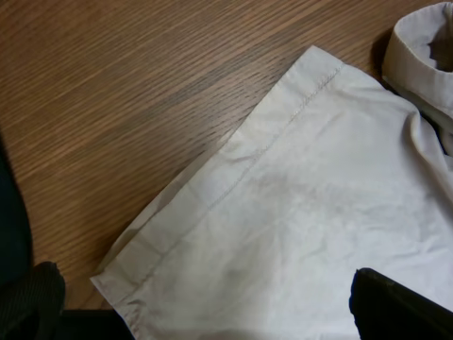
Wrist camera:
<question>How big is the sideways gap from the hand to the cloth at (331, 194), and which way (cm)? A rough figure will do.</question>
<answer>Looks like 10 cm right.</answer>
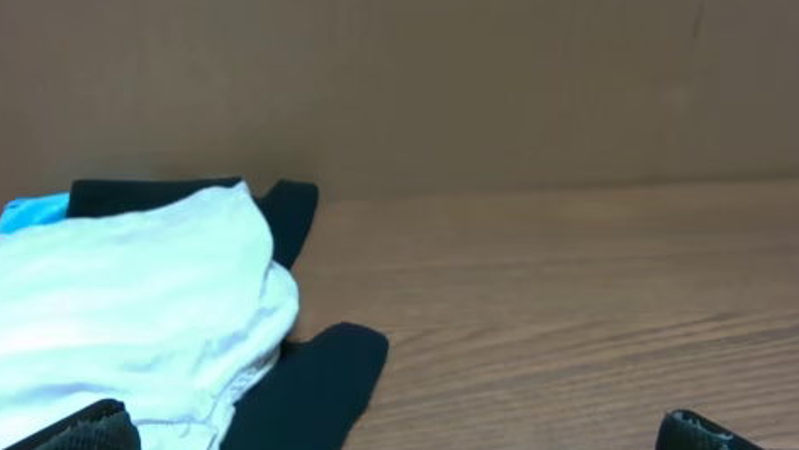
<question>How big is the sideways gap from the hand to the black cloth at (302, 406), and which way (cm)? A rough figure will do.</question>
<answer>Looks like 5 cm left.</answer>
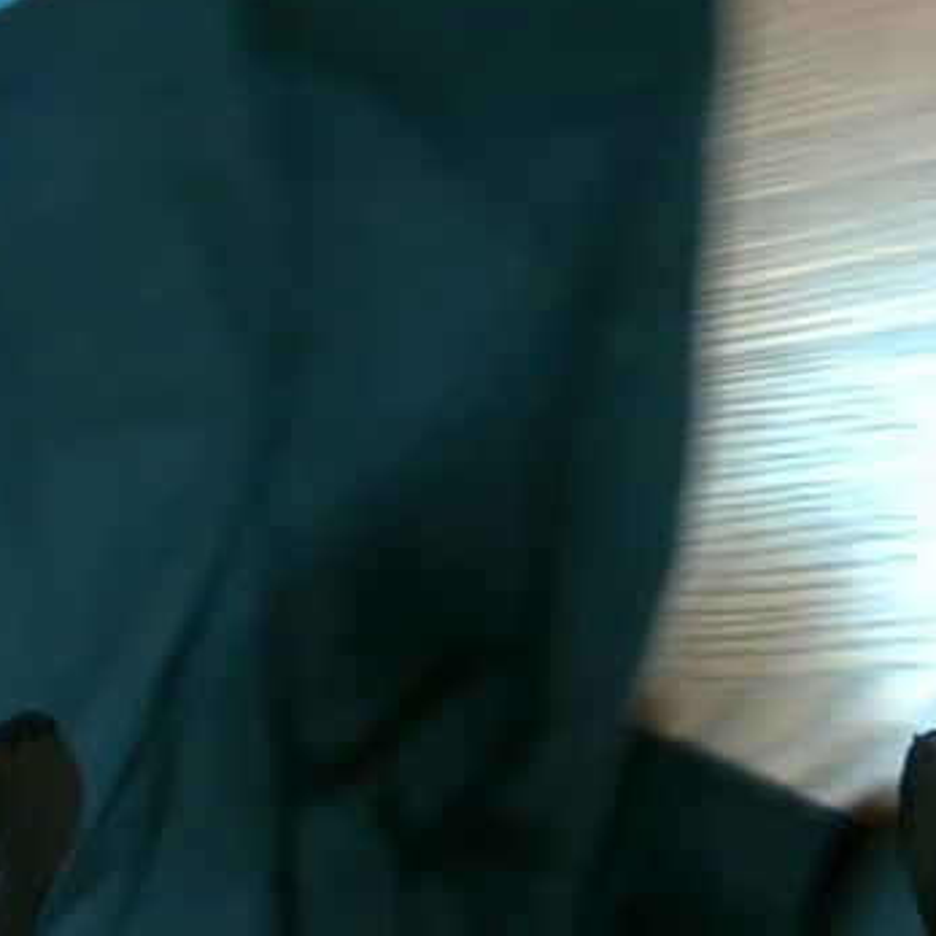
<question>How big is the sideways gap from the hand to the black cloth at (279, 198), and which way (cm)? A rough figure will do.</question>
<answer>Looks like 6 cm left.</answer>
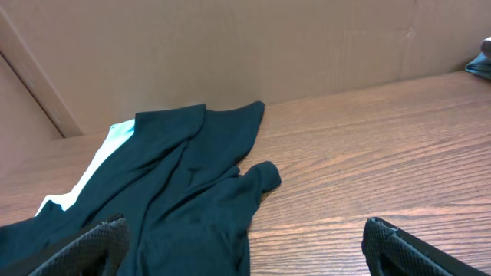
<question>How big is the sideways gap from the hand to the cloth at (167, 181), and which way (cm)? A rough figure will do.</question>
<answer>Looks like 11 cm left.</answer>
